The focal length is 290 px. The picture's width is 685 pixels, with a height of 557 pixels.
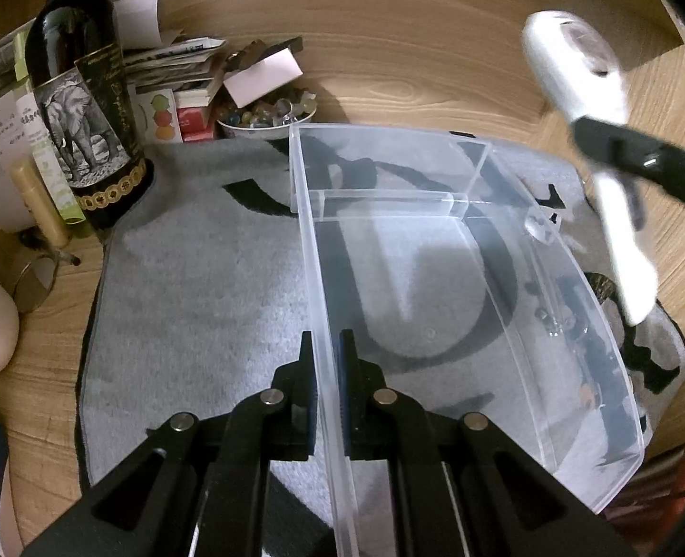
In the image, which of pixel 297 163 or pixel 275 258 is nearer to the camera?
pixel 297 163

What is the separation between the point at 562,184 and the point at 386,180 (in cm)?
32.8

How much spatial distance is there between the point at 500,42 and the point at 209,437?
0.508 m

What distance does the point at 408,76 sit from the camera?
12.30 inches

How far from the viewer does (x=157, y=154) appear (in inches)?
7.97

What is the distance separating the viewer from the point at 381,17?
24.0 centimetres

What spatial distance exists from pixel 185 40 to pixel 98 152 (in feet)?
0.565

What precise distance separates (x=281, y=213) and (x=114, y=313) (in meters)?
0.149

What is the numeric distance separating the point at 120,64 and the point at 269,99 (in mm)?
164

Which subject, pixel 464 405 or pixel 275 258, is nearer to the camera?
pixel 464 405

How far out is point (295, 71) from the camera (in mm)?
224

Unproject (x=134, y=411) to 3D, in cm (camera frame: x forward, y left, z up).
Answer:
(12.4, 11.8, -7.9)

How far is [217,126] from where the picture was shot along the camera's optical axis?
23.5cm

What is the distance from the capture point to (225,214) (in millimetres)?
213

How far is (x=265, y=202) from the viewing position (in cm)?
22.6

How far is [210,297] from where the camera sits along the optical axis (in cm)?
17.4

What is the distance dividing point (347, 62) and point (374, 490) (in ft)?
1.330

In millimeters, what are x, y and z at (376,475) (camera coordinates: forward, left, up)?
(128, -19, -104)

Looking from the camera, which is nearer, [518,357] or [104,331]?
[104,331]

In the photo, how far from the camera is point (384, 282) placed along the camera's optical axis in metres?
0.200

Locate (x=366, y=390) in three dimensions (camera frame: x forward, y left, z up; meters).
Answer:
(0.085, -0.007, -0.034)

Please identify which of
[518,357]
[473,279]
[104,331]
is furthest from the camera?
[473,279]

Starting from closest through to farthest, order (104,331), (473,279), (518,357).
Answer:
1. (104,331)
2. (518,357)
3. (473,279)
